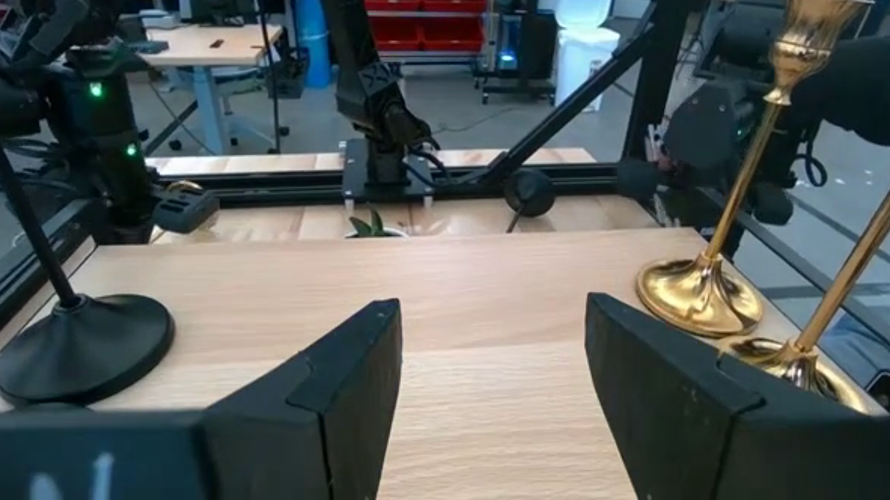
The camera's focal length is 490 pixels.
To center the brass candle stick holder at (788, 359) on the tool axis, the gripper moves 0.136 meters to the right and 0.068 meters down.
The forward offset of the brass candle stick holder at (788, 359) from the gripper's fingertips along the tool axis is 0.083 meters.
